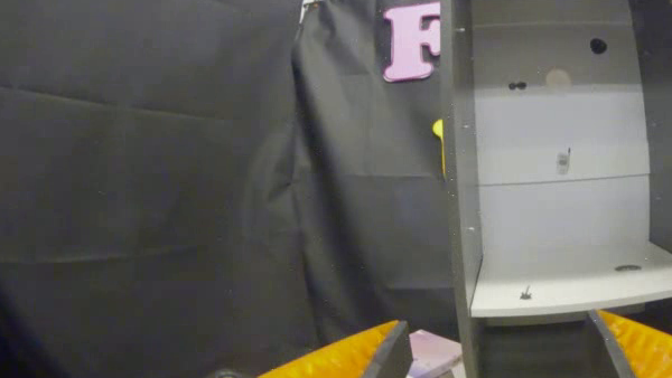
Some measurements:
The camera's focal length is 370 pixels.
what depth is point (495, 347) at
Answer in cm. 60.1 centimeters.
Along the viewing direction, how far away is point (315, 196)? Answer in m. Somewhere near 1.101 meters.
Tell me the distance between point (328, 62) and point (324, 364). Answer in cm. Roughly 109.7 centimeters in a straight line.
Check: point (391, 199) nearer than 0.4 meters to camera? no
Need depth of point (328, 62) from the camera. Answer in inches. I'd estimate 42.7 inches.
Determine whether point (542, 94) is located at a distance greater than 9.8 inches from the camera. yes
